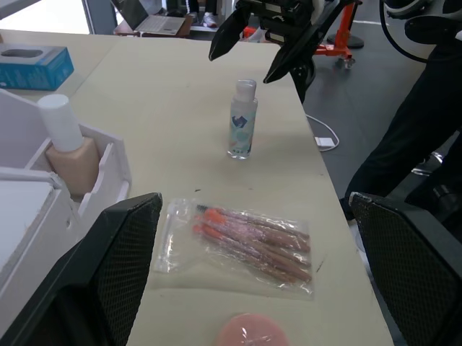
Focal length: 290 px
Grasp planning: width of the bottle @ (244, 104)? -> 28 millimetres
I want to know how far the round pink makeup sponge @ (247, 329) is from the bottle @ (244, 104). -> 224 millimetres
